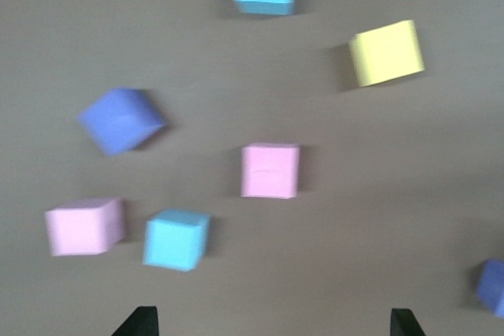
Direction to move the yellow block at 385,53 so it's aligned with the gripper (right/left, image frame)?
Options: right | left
left

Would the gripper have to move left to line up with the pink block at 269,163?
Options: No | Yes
Yes

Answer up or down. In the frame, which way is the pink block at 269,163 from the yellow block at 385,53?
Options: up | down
down

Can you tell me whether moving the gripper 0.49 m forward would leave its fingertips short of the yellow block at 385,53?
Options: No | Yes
No

